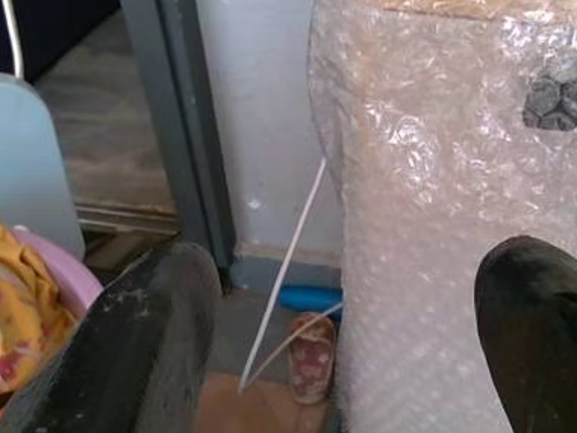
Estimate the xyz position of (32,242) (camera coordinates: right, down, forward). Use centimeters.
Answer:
(-16.9, 1.8, 41.3)

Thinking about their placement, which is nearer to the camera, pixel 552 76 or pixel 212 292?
pixel 212 292

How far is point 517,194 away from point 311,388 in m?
0.79

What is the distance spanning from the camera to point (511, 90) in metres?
0.20

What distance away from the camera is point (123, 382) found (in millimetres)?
64

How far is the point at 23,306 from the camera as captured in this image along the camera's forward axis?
0.37m

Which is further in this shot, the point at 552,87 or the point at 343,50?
the point at 343,50

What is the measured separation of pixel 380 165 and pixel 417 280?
0.181 feet

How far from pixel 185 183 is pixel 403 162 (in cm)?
75.6

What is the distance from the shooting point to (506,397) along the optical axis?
0.09 metres

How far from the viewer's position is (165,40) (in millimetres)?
844

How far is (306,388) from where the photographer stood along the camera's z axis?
0.95m

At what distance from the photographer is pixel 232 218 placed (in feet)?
3.39

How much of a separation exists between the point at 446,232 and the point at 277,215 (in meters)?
0.78

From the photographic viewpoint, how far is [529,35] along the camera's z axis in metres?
0.19

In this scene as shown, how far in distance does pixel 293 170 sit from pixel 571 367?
889mm

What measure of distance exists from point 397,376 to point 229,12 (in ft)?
2.16

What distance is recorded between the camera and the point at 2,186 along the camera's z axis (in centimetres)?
50.2

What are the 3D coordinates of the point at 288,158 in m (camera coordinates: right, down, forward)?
(0.001, -0.089, 0.944)

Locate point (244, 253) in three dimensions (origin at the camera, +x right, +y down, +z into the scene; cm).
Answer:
(-7.3, 6.3, 104.9)

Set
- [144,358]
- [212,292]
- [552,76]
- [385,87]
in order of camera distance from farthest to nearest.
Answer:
1. [385,87]
2. [552,76]
3. [212,292]
4. [144,358]

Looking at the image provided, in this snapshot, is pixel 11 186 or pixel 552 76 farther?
pixel 11 186

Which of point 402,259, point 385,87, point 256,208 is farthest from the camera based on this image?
point 256,208
